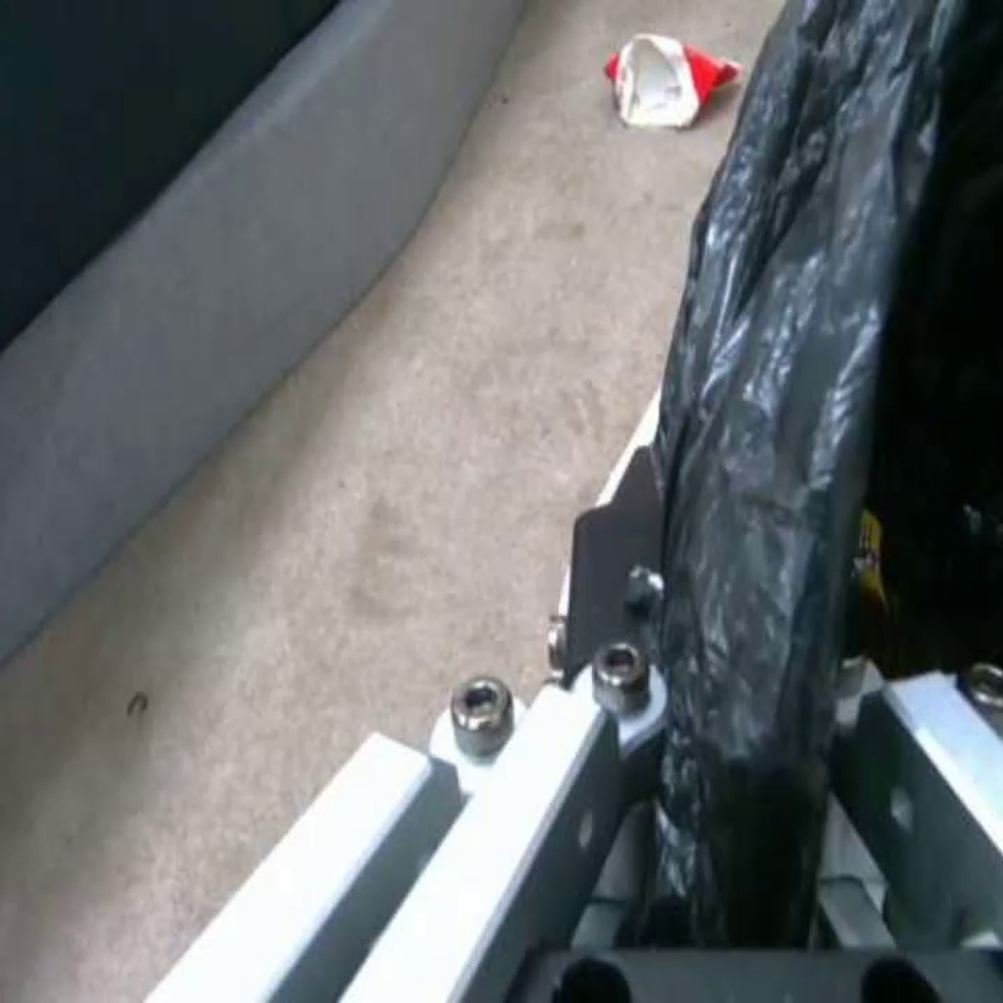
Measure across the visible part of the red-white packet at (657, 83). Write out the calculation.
Real span ≈ 12.1 cm
Edges: (607, 63), (706, 104)
Span in pixels = √((706 - 607)² + (104 - 63)²) = 107 px
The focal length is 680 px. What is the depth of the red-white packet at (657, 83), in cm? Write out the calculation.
Distance = focal length · real span / span in pixels = 680 · 12.1 / 107 = 76.9 cm
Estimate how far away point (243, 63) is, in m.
0.568
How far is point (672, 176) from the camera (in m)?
0.734
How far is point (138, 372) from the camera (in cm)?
54.3
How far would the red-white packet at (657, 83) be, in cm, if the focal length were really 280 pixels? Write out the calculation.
Distance = focal length · real span / span in pixels = 280 · 12.1 / 107 = 31.7 cm
